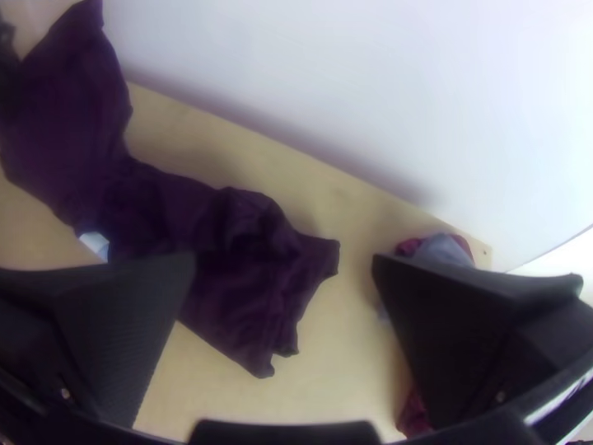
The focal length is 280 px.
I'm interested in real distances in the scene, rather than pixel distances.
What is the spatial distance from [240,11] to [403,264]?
0.461m

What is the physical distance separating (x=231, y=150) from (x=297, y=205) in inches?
5.25

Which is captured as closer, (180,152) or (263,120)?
(180,152)

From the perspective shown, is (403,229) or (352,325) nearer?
(352,325)

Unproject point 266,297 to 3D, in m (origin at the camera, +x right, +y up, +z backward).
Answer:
(-0.030, -0.076, -0.279)

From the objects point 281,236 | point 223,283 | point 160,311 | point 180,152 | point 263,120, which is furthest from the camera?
point 263,120

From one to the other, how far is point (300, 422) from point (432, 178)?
490mm

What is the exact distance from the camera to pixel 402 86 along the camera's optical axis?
38.2 centimetres

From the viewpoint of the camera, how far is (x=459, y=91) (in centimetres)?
34.5

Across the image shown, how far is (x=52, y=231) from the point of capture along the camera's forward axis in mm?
301

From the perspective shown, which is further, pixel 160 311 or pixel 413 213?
pixel 413 213

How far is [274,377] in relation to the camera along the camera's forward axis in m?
0.301

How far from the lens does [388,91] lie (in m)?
0.402

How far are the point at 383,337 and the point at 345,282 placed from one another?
0.306 ft

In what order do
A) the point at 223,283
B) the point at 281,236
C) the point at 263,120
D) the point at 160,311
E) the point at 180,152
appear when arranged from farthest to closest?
the point at 263,120
the point at 180,152
the point at 281,236
the point at 223,283
the point at 160,311

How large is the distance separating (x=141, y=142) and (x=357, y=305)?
15.81 inches

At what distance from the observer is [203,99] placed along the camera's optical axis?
56.6 cm

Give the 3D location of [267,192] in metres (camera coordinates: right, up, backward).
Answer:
(-0.041, 0.042, -0.396)

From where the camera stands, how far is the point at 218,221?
30.8 cm

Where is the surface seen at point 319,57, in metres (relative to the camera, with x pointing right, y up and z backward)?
(0.038, 0.260, -0.393)

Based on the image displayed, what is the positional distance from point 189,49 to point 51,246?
1.441ft

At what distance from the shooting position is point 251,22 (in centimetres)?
37.0

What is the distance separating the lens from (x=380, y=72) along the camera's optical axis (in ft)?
1.243
